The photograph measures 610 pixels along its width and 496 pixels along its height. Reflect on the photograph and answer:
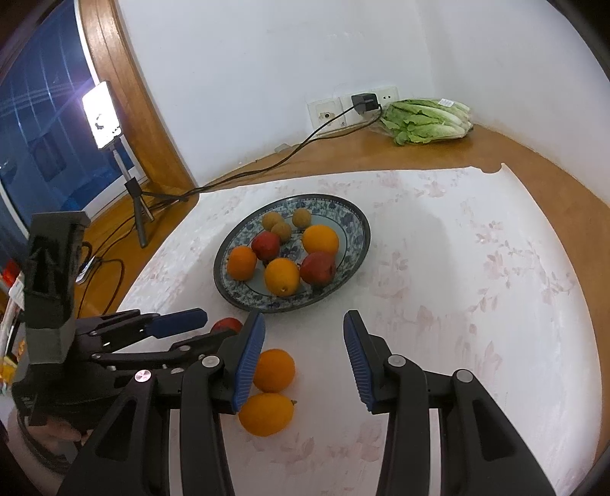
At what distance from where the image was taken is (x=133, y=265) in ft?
1.243

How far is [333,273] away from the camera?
0.660ft

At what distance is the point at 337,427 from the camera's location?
0.129 metres

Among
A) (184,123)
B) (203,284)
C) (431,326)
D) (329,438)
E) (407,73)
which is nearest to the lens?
(329,438)

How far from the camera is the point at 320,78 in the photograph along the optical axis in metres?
0.455

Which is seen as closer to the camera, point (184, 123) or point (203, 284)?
point (203, 284)

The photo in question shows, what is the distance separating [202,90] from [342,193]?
0.410m

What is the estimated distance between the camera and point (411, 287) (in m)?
0.190

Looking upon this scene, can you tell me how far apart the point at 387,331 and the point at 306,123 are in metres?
0.531

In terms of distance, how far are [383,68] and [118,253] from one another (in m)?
0.845

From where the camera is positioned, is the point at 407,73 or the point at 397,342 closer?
the point at 397,342

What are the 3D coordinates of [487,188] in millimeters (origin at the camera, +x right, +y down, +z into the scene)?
(250, -92, 239)

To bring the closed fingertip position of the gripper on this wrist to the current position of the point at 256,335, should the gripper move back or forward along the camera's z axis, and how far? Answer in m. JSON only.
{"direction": "back", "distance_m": 0.029}

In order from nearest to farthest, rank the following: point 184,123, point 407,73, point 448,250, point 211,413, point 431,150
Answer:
point 211,413 → point 448,250 → point 431,150 → point 184,123 → point 407,73

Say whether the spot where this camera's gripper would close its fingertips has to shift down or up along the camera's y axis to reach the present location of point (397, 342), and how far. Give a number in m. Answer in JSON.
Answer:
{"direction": "down", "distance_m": 0.029}

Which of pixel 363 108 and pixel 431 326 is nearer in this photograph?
pixel 431 326

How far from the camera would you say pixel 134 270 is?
1.192 ft

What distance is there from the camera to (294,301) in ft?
0.669

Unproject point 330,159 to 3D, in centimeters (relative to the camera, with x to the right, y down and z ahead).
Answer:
(4.9, -18.7, 42.6)

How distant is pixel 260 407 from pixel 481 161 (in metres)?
0.470

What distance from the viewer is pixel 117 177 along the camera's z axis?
50.9 cm

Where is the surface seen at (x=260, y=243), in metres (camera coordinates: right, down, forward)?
(-0.046, -0.013, 0.243)

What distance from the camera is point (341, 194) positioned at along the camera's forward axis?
1.049 feet

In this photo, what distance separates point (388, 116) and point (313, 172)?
0.222 metres

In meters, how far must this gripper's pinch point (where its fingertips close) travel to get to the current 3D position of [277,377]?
0.058

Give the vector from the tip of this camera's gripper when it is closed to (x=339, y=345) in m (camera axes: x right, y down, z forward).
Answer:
(0.026, 0.034, 0.045)

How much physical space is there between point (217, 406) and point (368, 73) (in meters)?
0.695
